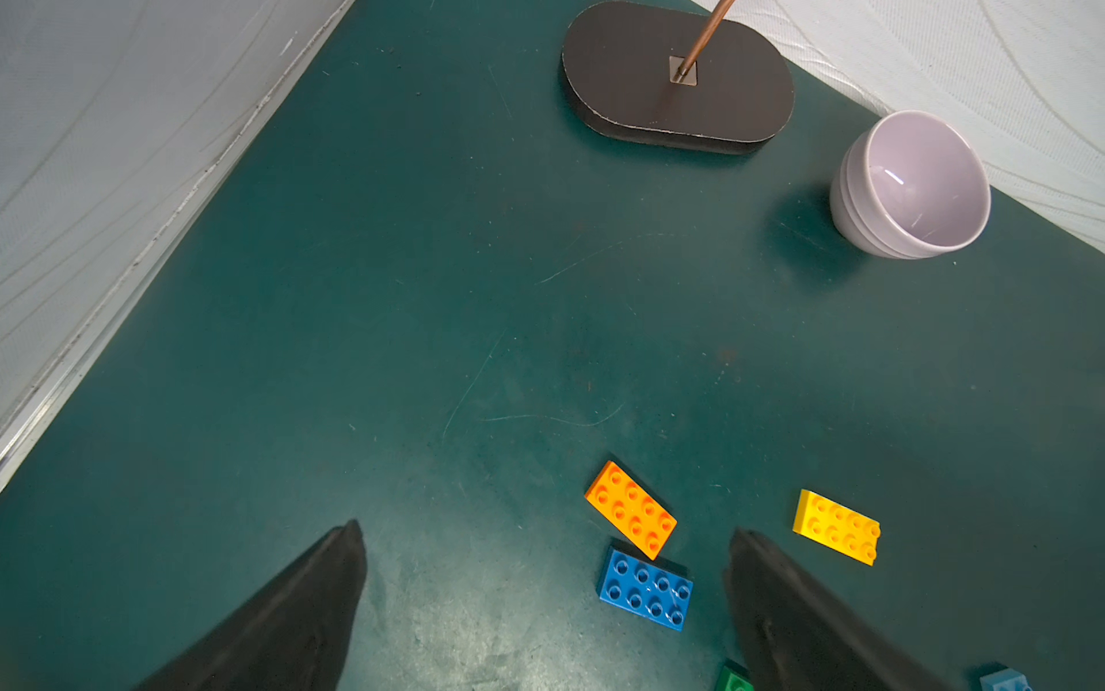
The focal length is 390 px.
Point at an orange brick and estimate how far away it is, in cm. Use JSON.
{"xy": [616, 495], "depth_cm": 28.9}
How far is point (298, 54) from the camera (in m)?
0.327
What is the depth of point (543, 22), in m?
0.366
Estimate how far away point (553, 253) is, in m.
0.321
